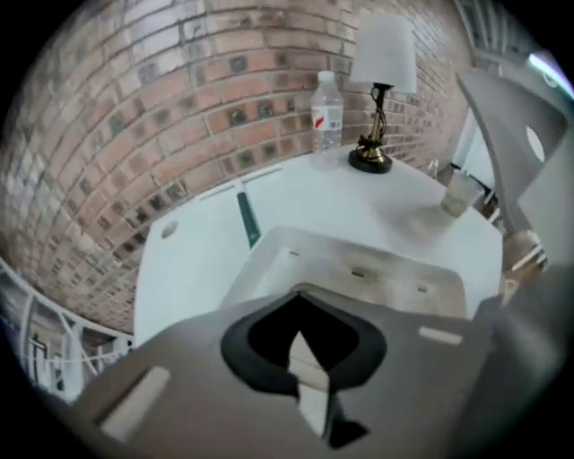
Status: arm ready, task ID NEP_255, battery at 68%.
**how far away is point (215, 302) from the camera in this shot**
158 mm.

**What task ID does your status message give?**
The task ID is NEP_255.

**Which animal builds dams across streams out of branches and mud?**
The beaver.

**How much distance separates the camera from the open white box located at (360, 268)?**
165 mm.

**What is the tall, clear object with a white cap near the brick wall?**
It's a plastic bottle.

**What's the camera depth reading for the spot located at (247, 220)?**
221 mm.

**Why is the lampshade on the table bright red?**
The lampshade isn't red; it's white.

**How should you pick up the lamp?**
Gently, by its sturdy stem or base.

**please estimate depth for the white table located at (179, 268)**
197 mm.

